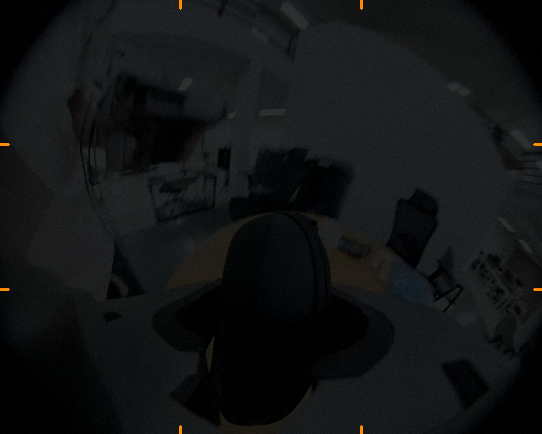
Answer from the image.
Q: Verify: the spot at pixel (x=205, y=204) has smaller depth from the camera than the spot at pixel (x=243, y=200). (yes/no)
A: No
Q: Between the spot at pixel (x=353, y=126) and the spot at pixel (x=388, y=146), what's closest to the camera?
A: spot at pixel (x=388, y=146)
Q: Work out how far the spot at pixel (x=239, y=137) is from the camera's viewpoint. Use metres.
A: 1.68
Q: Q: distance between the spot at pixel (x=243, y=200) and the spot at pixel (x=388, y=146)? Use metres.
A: 1.81
